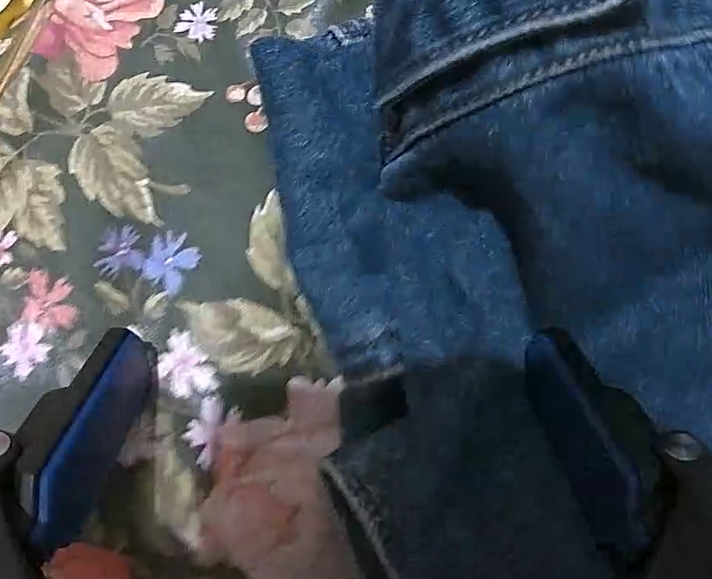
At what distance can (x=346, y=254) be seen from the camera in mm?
127

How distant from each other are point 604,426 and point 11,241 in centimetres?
14.1

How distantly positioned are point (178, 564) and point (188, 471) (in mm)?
23

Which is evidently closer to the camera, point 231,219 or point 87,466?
point 87,466

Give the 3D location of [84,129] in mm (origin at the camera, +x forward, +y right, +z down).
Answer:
(134, -79, -44)

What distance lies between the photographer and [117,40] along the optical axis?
0.143m

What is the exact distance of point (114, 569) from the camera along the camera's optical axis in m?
0.099

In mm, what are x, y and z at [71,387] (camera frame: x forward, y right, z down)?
(87, -52, 20)

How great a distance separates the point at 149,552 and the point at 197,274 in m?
0.070

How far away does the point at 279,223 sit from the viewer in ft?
0.455

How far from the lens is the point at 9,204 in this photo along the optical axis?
0.121m

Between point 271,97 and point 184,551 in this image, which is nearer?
point 184,551

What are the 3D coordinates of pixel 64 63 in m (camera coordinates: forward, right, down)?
(0.136, -0.091, -0.067)

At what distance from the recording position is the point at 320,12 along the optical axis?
0.155m

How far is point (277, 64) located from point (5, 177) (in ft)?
0.281

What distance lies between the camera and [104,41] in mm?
141

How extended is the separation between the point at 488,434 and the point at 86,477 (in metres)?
0.078

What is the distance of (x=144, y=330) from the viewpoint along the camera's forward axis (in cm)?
12.0

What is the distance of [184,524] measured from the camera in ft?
0.354

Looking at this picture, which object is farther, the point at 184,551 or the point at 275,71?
the point at 275,71

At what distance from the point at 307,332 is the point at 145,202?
5.5 cm

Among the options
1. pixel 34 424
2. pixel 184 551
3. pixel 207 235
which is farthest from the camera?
pixel 207 235

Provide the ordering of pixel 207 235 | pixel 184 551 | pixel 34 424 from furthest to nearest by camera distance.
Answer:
pixel 207 235 > pixel 184 551 > pixel 34 424
